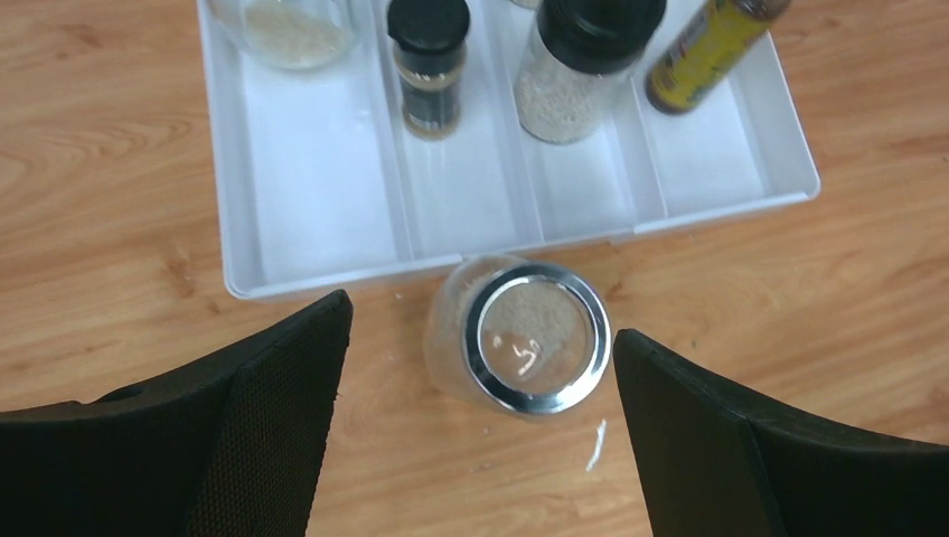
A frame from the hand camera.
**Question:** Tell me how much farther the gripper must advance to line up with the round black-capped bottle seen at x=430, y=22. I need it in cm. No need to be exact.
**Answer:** Approx. 16 centimeters

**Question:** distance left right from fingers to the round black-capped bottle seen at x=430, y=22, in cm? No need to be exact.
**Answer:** 3 centimeters left

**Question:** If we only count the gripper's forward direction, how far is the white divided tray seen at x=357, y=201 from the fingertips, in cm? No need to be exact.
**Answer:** Approx. 16 centimeters

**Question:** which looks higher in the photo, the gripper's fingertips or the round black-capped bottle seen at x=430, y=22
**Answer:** The round black-capped bottle seen at x=430, y=22

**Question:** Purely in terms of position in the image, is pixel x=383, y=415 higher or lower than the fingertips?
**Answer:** Lower

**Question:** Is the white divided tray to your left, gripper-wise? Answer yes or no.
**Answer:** Yes

